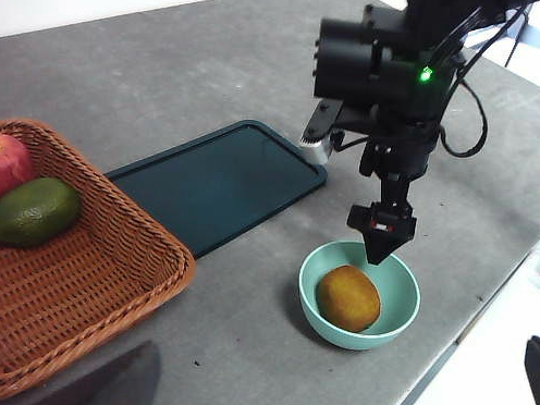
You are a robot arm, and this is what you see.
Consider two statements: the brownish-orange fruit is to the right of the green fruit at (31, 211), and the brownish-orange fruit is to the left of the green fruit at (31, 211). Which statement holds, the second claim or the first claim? the first claim
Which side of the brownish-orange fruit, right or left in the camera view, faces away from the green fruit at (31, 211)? right
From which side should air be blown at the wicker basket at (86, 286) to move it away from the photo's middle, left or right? right
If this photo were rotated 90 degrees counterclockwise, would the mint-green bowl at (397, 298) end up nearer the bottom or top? top
